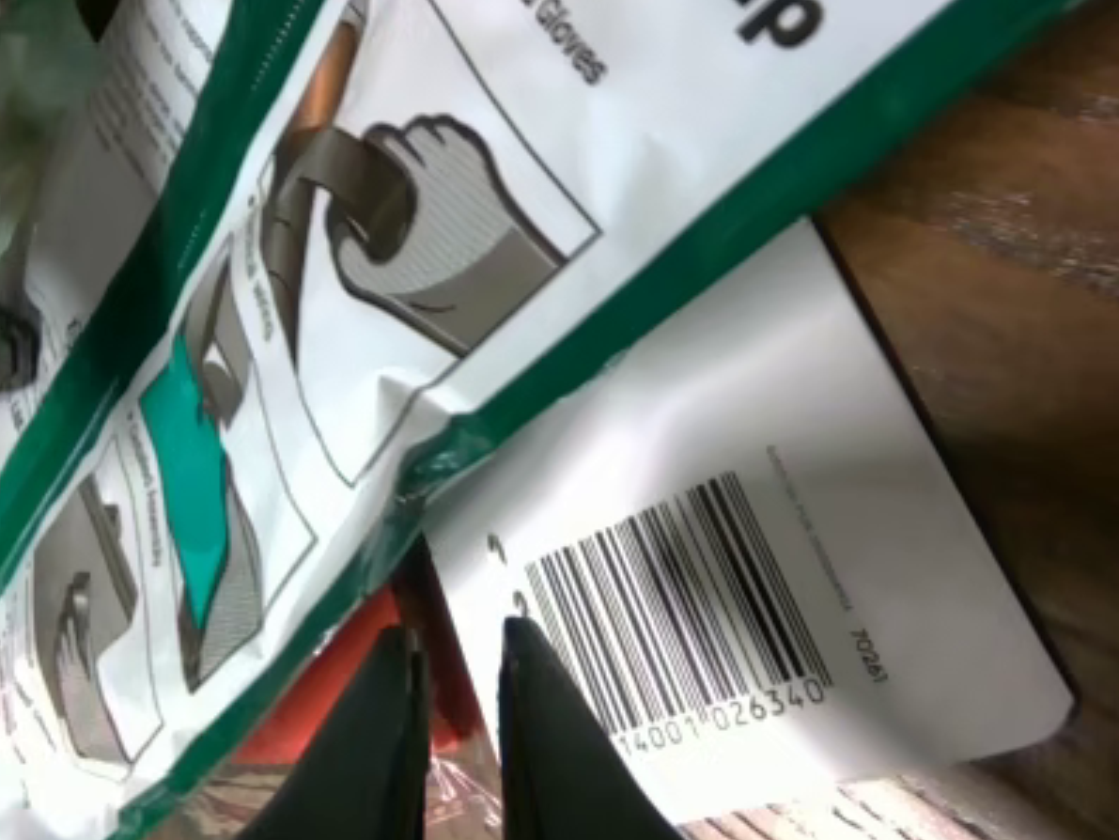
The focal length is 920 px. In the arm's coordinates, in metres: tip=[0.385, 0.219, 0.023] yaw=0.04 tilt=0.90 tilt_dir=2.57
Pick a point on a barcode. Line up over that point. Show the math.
Barcode: pixel (666, 610)
Where the gripper would land: (624, 645)
Offset right in the picture ≈ 0.006 m
Offset up in the picture ≈ 0.005 m
Picture right, in the arm's axes = (cos(yaw), sin(yaw)) = (cos(0.04), sin(0.04)) = (0.999, 0.040)
Picture up, in the arm's axes = (-sin(yaw), cos(yaw)) = (-0.040, 0.999)
Move = offset right × picture right + offset up × picture up = 0.006 × (0.999, 0.040) + 0.005 × (-0.040, 0.999) = (0.006, 0.005) m
Goal = tip + move = (0.385, 0.219) + (0.006, 0.005) = (0.391, 0.224) m
Length of the move = √(0.006² + 0.005²) = 0.008 m
Lined up already (within 0.02 m)? 0.008 < 0.02, so yes
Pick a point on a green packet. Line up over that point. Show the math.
Green packet: pixel (567, 60)
Where the gripper would land: (624, 645)
Offset right in the picture ≈ 0.006 m, ignoring height (the point only appears left of the landing spot because of the viewpoint)
Offset up in the picture ≈ 0.069 m
Picture right, in the arm's axes = (cos(yaw), sin(yaw)) = (cos(0.04), sin(0.04)) = (0.999, 0.040)
Picture up, in the arm's axes = (-sin(yaw), cos(yaw)) = (-0.040, 0.999)
Move = offset right × picture right + offset up × picture up = 0.006 × (0.999, 0.040) + 0.069 × (-0.040, 0.999) = (0.003, 0.069) m
Goal = tip + move = (0.385, 0.219) + (0.003, 0.069) = (0.388, 0.288) m
Length of the move = √(0.003² + 0.069²) = 0.069 m
Lined up already (within 0.02 m)? 0.069 ≥ 0.02, so no
